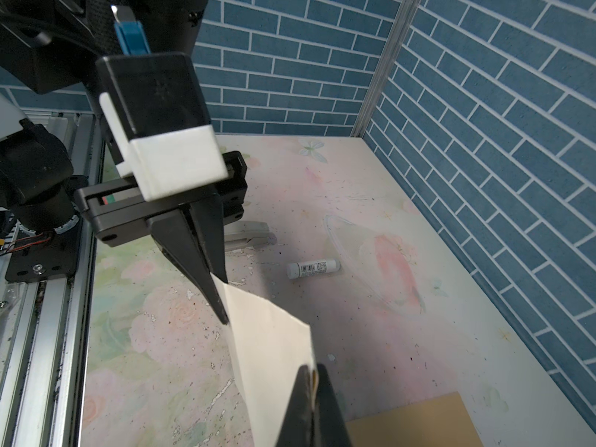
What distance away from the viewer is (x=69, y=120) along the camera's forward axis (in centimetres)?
57.7

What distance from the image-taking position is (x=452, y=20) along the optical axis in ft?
1.92

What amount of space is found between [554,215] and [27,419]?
806 mm

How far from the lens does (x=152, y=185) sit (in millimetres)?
99

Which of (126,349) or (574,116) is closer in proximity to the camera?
(126,349)

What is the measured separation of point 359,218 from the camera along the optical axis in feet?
1.97

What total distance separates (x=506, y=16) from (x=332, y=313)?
63.1 centimetres

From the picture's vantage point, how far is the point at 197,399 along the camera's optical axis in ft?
1.02

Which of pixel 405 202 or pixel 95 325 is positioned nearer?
pixel 95 325

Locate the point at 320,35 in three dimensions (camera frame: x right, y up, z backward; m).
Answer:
(0.060, 0.446, -0.657)

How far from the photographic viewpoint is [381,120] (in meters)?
0.81

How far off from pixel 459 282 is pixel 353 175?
0.36 meters

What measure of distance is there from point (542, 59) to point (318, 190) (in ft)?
1.55

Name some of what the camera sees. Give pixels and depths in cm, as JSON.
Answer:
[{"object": "glue stick", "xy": [313, 267], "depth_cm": 45.0}]

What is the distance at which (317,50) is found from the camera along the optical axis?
67.9 cm

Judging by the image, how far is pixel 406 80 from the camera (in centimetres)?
71.6

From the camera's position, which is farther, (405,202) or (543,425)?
(405,202)

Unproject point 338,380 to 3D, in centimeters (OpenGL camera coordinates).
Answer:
(6.1, -21.7, -36.1)
